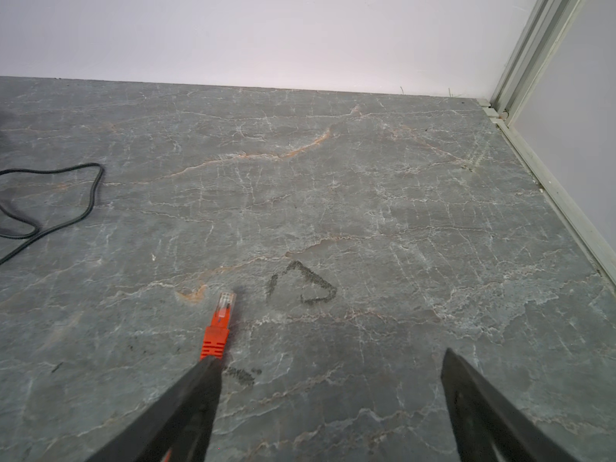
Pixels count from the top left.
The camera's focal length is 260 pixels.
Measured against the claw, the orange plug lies left.
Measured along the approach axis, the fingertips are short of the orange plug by 4.9 cm.
